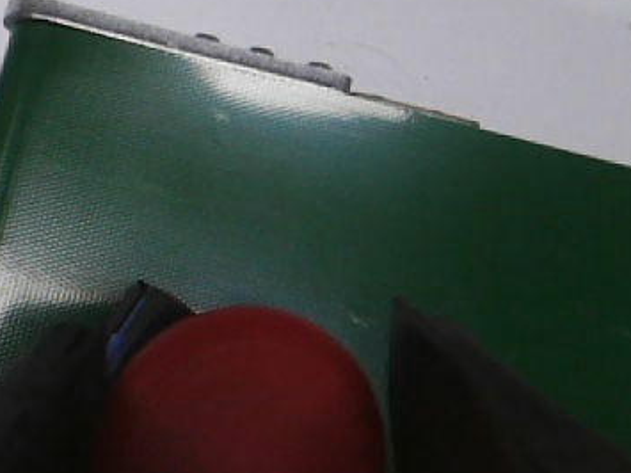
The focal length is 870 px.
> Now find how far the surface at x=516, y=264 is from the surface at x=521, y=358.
about 21 mm
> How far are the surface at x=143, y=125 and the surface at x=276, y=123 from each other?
about 30 mm
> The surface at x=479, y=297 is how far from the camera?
about 204 mm
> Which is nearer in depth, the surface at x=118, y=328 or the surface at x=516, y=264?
the surface at x=118, y=328
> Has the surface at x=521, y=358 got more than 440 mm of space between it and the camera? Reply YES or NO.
NO
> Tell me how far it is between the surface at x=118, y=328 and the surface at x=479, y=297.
about 83 mm
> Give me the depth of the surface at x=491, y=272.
about 205 mm
